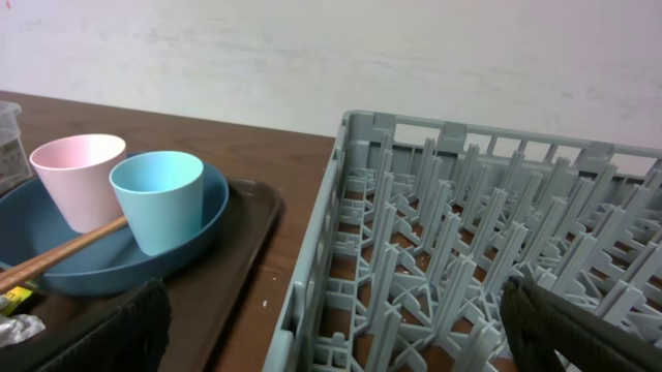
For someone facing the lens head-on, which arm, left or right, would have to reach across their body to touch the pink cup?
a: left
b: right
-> a
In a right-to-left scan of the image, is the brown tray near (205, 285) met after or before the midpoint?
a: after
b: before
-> a
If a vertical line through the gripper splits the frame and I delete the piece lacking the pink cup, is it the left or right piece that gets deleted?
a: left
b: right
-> b
